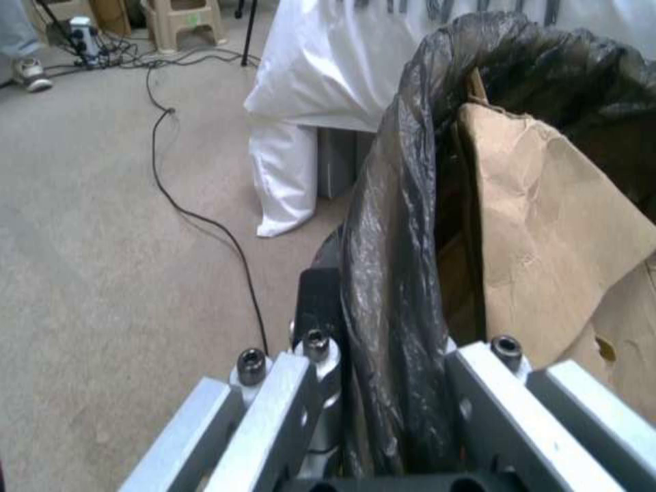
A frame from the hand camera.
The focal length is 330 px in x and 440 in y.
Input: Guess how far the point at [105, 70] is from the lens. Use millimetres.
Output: 1618 mm
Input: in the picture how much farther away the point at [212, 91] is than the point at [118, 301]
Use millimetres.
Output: 769 mm
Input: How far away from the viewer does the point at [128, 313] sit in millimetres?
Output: 690 mm
